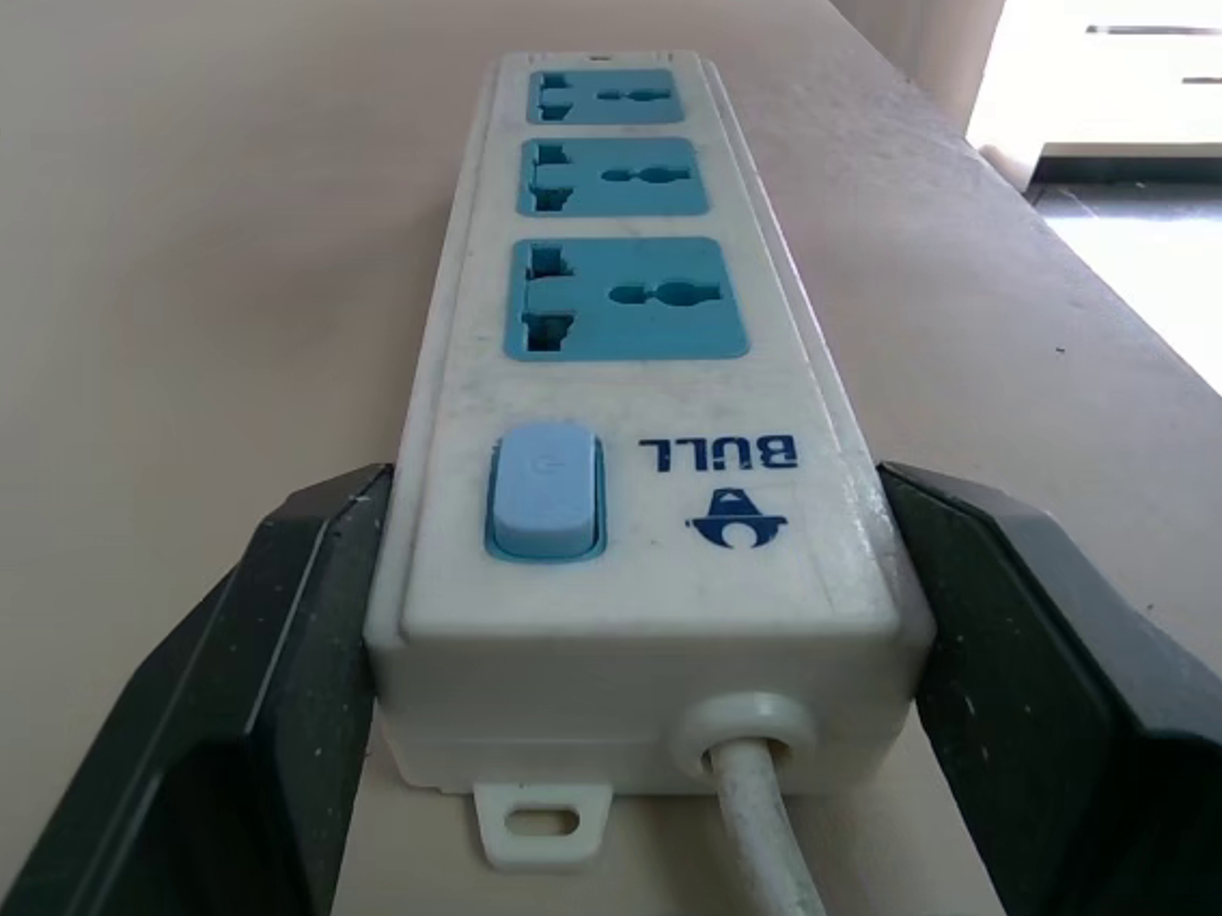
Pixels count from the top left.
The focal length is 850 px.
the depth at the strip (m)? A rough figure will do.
0.10
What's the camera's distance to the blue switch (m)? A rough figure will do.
0.09
